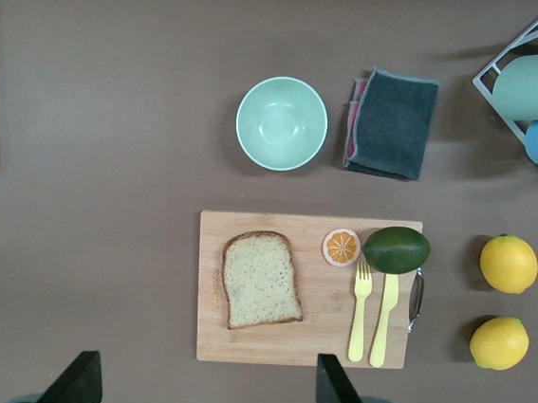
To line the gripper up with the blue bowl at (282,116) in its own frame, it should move 8 centimeters right and 18 centimeters up.
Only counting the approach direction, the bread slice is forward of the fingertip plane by 39 centimeters.
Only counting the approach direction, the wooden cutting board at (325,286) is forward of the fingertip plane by 39 centimeters.
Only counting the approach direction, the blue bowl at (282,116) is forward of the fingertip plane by 38 centimeters.
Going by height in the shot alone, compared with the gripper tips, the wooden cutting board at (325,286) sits higher.
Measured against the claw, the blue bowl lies right.
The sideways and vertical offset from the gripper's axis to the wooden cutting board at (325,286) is 15 centimeters right and 7 centimeters down.
